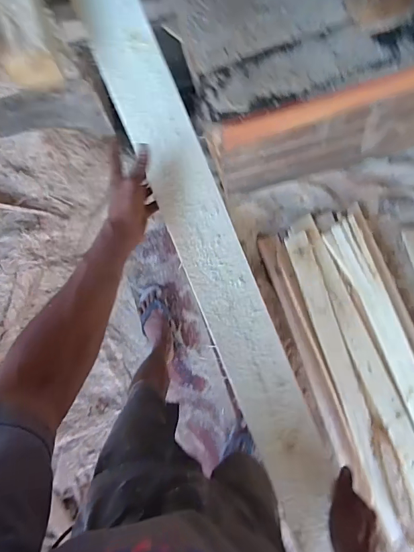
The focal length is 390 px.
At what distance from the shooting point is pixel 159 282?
4.420 feet

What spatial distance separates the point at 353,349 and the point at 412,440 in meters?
0.374

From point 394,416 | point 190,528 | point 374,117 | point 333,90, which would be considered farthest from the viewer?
point 394,416

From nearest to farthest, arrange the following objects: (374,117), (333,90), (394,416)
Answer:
1. (333,90)
2. (374,117)
3. (394,416)

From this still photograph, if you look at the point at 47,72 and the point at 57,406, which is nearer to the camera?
the point at 57,406

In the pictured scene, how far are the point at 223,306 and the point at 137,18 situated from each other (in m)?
0.448

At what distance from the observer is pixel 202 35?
85.2 centimetres

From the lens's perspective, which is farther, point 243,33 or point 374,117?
point 374,117

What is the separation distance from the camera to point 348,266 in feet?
4.846

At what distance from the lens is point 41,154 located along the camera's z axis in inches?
46.55

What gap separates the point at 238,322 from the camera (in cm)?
58.0

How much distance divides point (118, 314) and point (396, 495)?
1.176 metres

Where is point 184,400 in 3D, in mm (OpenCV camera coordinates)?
(-76, 423, 1347)

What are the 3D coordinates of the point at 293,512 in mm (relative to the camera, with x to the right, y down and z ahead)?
(126, 343, 576)

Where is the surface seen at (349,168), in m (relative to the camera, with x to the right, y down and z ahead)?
(0.566, -0.429, 1.516)

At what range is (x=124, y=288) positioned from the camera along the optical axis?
4.435ft

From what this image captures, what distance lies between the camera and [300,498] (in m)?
0.576

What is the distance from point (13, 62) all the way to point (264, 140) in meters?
0.645

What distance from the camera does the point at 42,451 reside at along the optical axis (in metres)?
0.301

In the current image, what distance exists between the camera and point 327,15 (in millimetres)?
831

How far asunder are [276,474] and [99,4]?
744mm

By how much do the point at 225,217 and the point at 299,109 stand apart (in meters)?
0.464

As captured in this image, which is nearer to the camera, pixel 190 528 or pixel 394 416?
pixel 190 528
